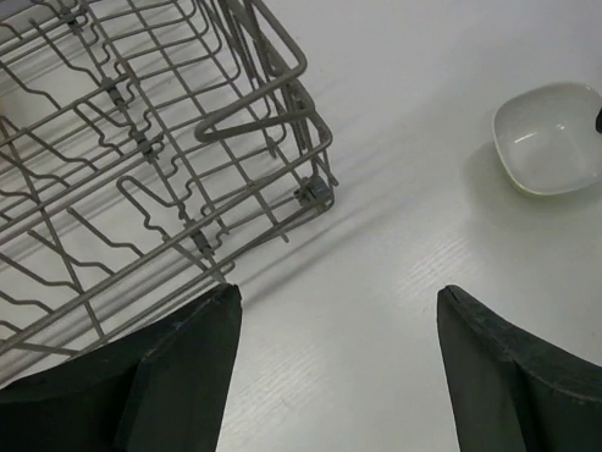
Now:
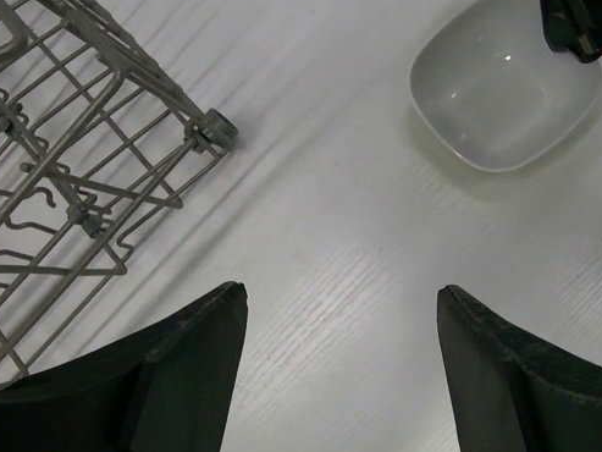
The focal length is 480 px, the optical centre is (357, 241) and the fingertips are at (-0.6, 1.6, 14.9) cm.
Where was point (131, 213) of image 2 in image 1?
[238, 236]
